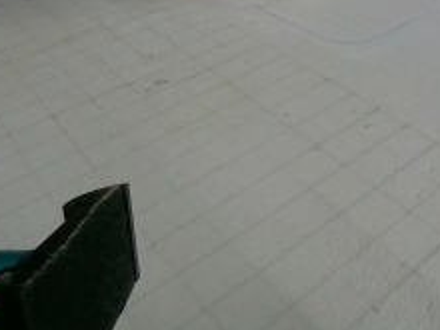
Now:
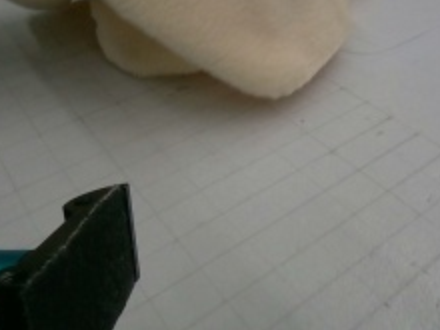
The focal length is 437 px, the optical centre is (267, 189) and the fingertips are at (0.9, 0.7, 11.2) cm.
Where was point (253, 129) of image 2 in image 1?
[233, 124]
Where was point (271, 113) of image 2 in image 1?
[252, 107]
